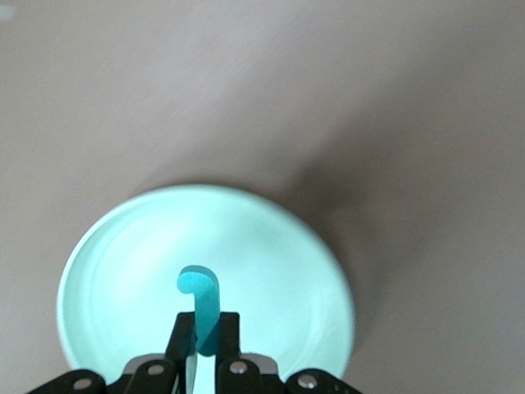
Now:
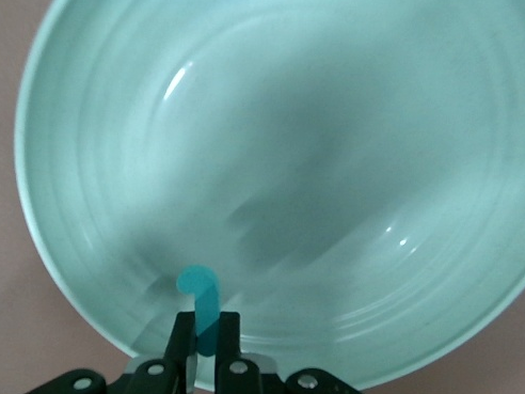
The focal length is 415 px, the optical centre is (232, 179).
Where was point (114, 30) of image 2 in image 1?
[103, 251]
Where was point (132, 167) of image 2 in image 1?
[119, 311]
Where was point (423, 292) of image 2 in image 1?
hidden
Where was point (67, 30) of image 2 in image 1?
[80, 257]
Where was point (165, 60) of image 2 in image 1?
[130, 259]
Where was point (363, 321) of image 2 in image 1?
out of view
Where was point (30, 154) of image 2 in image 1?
[65, 313]
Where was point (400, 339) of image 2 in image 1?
out of view
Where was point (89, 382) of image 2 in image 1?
on the gripper
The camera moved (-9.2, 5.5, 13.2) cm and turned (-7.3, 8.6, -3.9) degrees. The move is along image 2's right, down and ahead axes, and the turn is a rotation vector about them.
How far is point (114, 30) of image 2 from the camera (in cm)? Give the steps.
Match in image 1: (103, 251)
Lens distortion: small
With the camera's turn undone = (103, 251) rotated by (7.3, -8.6, 3.9) degrees = (30, 189)
Parallax in y = 189 - 30 = 159 px
Pixels from centre = 189 - 179 = 10 px
Depth = (focal length × move down - pixels from centre × move ahead) / parallax = (415 × 5.5 - 10 × 13.2) / 159 = (2282.5 - 132) / 159 = 2150.5 / 159 = 13.5 cm
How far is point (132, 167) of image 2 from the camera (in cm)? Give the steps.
Match in image 1: (119, 311)
Lens distortion: small
With the camera's turn undone = (119, 311) rotated by (7.3, -8.6, 3.9) degrees = (46, 250)
Parallax in x = 46 - 132 = -86 px
Pixels from centre = 46 - 232 = -186 px
Depth = (focal length × move right - pixels from centre × move ahead) / parallax = (415 × (-9.2) - (-186) × 13.2) / (-86) = (-3818 - (-2455.2)) / (-86) = -1362.8 / (-86) = 15.8 cm
